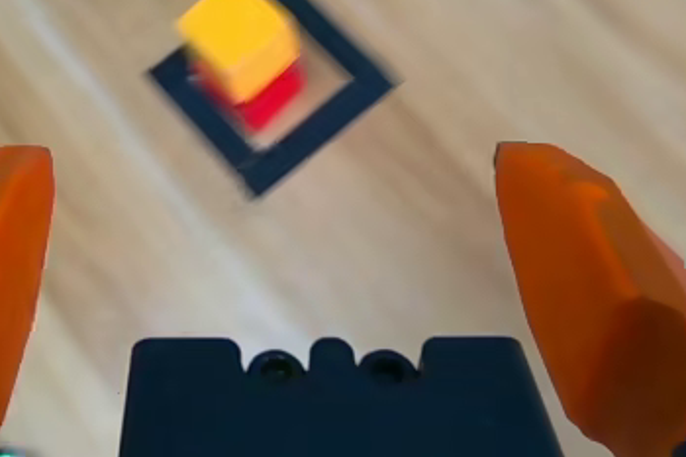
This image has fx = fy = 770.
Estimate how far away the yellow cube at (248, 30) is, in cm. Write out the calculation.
Physical size ≈ 4.4 cm
Edges: (205, 68), (277, 5)
Apparent size = sqrt((277 - 205)^2 + (68 - 5)^2) = 96 px
Depth = focal length * physical size / apparent size = 770 * 4.4 / 96 = 35.3 cm
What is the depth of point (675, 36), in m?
0.40
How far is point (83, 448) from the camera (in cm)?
38.6
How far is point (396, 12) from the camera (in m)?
0.43
